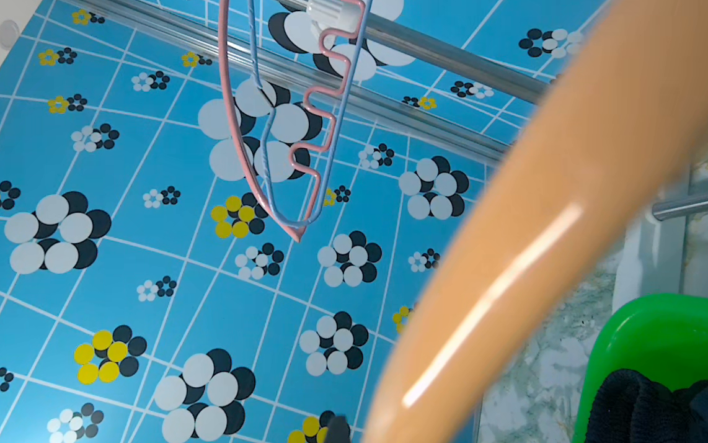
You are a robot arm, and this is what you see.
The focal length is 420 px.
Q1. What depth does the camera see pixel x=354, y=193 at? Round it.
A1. 81 centimetres

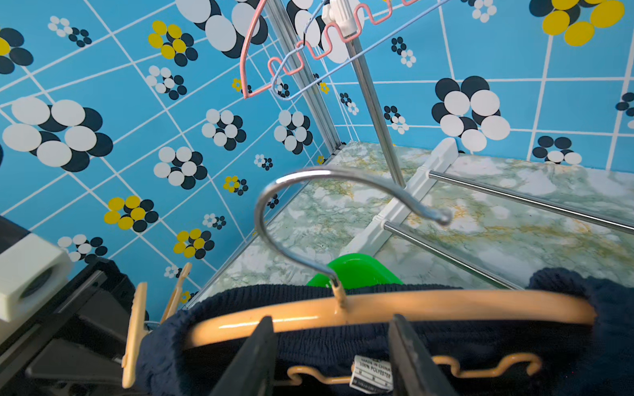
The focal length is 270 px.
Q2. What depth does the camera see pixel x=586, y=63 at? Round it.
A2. 39 centimetres

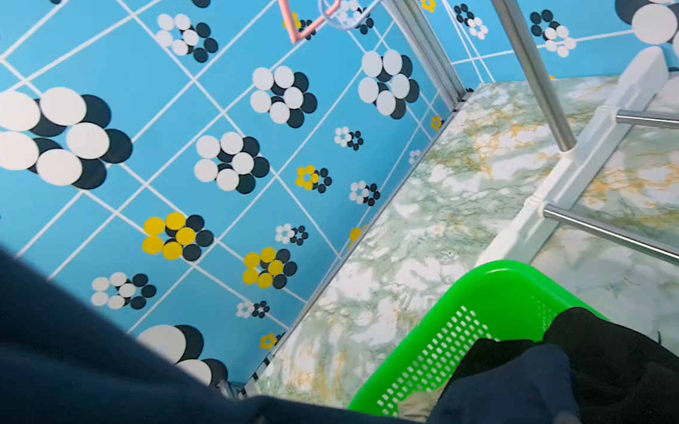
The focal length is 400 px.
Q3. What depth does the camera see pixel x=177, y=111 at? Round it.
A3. 67 centimetres

